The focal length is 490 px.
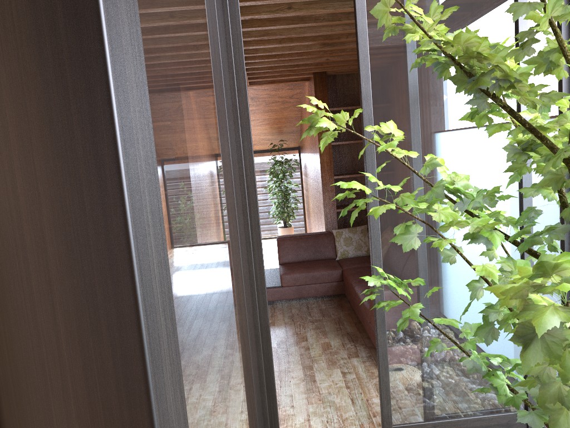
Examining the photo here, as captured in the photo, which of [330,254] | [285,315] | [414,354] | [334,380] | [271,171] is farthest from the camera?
[271,171]

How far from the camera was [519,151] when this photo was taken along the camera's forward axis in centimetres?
158

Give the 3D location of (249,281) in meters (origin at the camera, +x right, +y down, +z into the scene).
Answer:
(-0.20, 0.29, 2.20)

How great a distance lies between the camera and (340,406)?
2.85m

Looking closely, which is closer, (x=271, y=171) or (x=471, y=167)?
(x=471, y=167)

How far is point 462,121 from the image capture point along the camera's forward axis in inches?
88.7

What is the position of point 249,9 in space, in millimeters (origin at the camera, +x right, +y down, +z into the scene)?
(-262, -1234, 2937)

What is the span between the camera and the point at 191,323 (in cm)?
69

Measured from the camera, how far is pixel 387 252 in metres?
2.31

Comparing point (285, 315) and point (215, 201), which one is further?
point (285, 315)

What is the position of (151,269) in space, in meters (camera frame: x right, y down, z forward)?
(-0.06, 0.02, 0.21)

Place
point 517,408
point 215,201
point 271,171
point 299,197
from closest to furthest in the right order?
point 215,201
point 517,408
point 271,171
point 299,197

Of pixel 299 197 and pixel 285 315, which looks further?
pixel 299 197

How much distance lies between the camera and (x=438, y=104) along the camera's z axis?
88.1 inches

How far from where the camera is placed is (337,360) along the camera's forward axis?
347 cm

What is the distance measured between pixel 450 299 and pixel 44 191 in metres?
2.37

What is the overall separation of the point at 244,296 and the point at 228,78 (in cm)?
91

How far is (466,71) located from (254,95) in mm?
6058

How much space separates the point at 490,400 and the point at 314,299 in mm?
2611

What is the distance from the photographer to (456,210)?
1774mm

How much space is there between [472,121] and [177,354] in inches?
51.9

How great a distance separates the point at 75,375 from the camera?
189mm

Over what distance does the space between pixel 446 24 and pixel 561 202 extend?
45.3 inches
